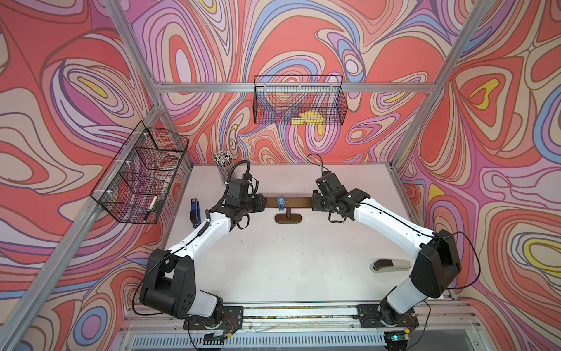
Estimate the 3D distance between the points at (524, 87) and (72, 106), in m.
1.22
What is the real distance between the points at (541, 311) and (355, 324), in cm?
48.3
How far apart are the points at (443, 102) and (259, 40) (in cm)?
78.9
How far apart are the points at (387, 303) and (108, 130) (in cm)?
103.1
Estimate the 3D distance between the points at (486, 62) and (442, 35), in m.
0.19
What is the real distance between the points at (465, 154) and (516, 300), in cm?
47.3
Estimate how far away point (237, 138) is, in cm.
113.6
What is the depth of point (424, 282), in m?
0.47
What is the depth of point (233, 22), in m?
0.77
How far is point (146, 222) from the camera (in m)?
0.69
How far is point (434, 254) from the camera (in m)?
0.43
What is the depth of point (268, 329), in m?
0.73
